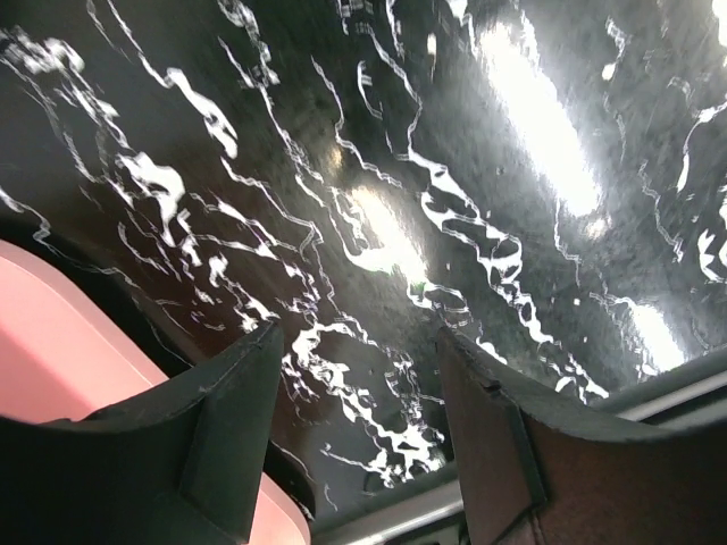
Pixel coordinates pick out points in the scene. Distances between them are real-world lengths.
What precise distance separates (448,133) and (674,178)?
0.128 meters

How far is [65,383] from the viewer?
30.1 centimetres

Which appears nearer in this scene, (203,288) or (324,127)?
(324,127)

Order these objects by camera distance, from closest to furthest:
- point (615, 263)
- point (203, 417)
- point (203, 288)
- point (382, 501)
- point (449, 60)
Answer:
point (203, 417) → point (449, 60) → point (615, 263) → point (203, 288) → point (382, 501)

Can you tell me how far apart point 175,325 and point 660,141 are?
0.318 m

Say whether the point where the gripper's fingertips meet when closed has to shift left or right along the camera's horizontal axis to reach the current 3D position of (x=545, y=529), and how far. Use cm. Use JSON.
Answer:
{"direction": "right", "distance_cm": 3.0}

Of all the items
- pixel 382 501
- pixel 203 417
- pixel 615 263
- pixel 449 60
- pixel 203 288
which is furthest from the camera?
pixel 382 501

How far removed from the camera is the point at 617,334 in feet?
0.940

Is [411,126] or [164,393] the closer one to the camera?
[164,393]

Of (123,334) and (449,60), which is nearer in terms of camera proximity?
(449,60)

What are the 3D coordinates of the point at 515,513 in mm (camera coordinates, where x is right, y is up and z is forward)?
(26, -42, 77)

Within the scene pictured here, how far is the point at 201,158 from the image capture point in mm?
255

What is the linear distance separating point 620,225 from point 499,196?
7.3 centimetres

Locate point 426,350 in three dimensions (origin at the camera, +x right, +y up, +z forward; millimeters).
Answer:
(42, -50, 302)

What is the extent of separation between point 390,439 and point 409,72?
0.258 meters

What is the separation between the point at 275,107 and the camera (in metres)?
0.240

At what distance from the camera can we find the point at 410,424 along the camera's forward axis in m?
0.332

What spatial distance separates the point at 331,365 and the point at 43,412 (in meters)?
0.210

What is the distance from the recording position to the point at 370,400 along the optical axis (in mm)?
324

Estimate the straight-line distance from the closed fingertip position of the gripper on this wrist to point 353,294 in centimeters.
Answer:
13.8

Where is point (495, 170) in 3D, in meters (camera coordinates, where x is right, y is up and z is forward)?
(0.073, 0.059, 0.247)

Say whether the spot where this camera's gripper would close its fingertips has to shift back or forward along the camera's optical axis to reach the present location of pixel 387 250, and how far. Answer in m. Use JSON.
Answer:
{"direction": "forward", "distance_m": 0.123}

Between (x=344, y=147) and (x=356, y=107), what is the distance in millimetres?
22

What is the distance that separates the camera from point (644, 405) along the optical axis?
31.4 centimetres

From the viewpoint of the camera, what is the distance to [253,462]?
0.116 m

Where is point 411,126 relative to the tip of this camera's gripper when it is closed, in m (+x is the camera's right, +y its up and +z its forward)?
(0.027, 0.101, 0.090)

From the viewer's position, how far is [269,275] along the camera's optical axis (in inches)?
11.22
